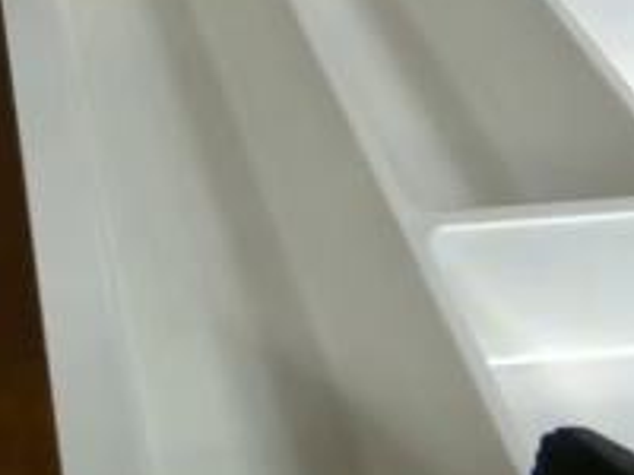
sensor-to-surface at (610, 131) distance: 321 mm
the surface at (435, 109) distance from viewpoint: 380 mm
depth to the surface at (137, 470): 204 mm
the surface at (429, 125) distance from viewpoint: 374 mm
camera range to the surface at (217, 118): 356 mm
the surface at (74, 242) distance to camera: 242 mm
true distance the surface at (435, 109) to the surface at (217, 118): 78 mm
